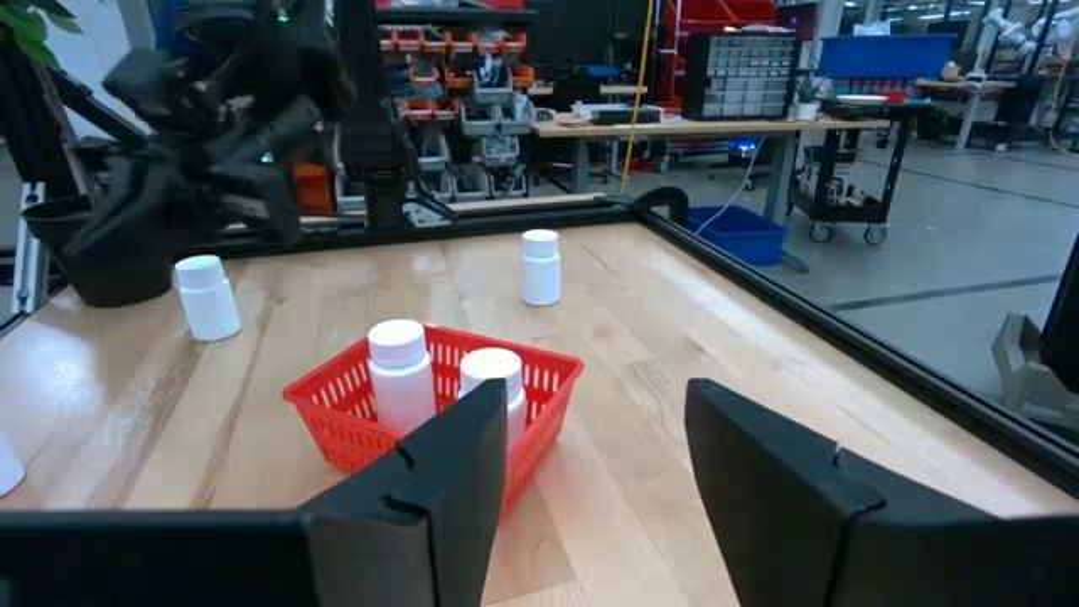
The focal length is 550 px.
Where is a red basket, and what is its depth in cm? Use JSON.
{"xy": [354, 447], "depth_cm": 30.3}
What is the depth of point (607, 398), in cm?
40.7
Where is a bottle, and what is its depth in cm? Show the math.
Location: (398, 365)
Opposite edges: (372, 380), (432, 371)
Size in the image = sqrt((432 - 372)^2 + (380 - 371)^2) = 61 px
True size: about 3.7 cm
Depth = focal length * true size / size in the image = 550 * 3.7 / 61 = 33.4 cm
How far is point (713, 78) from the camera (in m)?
2.439
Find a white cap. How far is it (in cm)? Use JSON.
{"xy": [199, 270], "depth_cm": 45.9}
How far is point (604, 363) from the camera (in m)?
0.451
